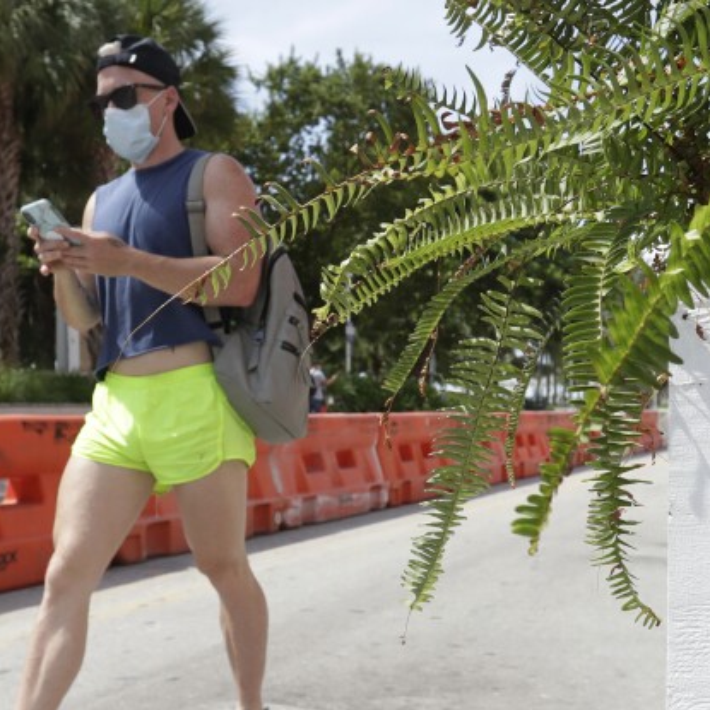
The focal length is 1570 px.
[INFO] depth at the black baseball cap: 3.24 m.
[INFO] physical length of the black baseball cap: 0.26 m.
